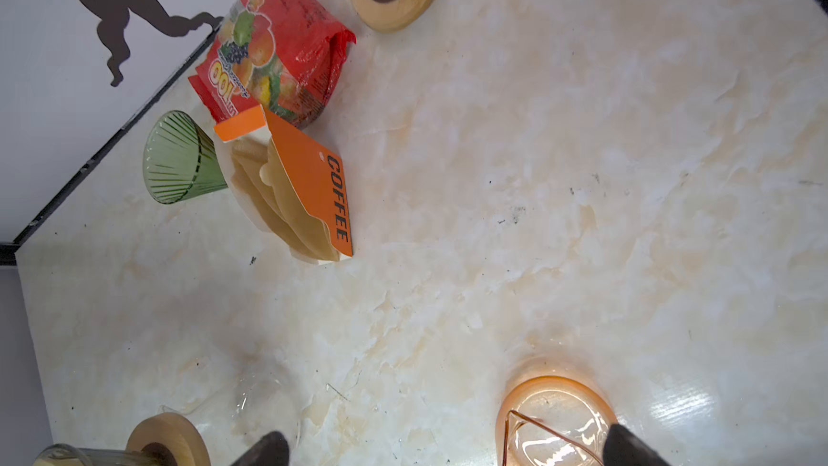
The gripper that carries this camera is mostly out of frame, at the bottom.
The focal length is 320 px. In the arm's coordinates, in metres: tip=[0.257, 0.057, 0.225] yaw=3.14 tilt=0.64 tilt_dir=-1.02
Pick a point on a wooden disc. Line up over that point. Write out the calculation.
Wooden disc: at (167, 429)
Spot straight below the gripper: (527, 335)
Gap right in the picture ≈ -0.289 m
Gap up in the picture ≈ -0.072 m
Picture right, in the arm's axes = (cos(yaw), sin(yaw)) = (cos(3.14), sin(3.14)) = (-1.000, 0.002)
Picture up, in the arm's axes = (-sin(yaw), cos(yaw)) = (-0.002, -1.000)
Move = gap right · picture right + gap up · picture up = -0.289 · (-1.000, 0.002) + (-0.072) · (-0.002, -1.000) = (0.289, 0.071) m
Goal = tip + move = (0.257, 0.057) + (0.289, 0.071) = (0.546, 0.128) m
Distance to move = √(0.289² + 0.071²) = 0.298 m
Already lined up (within 0.02 m)? 0.298 ≥ 0.02, so no
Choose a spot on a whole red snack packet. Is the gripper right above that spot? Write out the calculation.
Whole red snack packet: at (274, 60)
Spot straight below the gripper: (527, 335)
Gap right in the picture ≈ -0.244 m
Gap up in the picture ≈ 0.264 m
Picture right, in the arm's axes = (cos(yaw), sin(yaw)) = (cos(3.14), sin(3.14)) = (-1.000, 0.002)
Picture up, in the arm's axes = (-sin(yaw), cos(yaw)) = (-0.002, -1.000)
Move = gap right · picture right + gap up · picture up = -0.244 · (-1.000, 0.002) + 0.264 · (-0.002, -1.000) = (0.243, -0.264) m
Goal = tip + move = (0.257, 0.057) + (0.243, -0.264) = (0.500, -0.207) m
Distance to move = √(0.243² + (-0.264)²) = 0.359 m
Lined up (within 0.02 m)? 0.359 ≥ 0.02, so no
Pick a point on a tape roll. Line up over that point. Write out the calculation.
Tape roll: at (389, 10)
Spot straight below the gripper: (527, 335)
Gap right in the picture ≈ -0.124 m
Gap up in the picture ≈ 0.302 m
Picture right, in the arm's axes = (cos(yaw), sin(yaw)) = (cos(3.14), sin(3.14)) = (-1.000, 0.002)
Picture up, in the arm's axes = (-sin(yaw), cos(yaw)) = (-0.002, -1.000)
Move = gap right · picture right + gap up · picture up = -0.124 · (-1.000, 0.002) + 0.302 · (-0.002, -1.000) = (0.123, -0.302) m
Goal = tip + move = (0.257, 0.057) + (0.123, -0.302) = (0.380, -0.245) m
Distance to move = √(0.123² + (-0.302)²) = 0.326 m
Already lined up (within 0.02 m)? 0.326 ≥ 0.02, so no
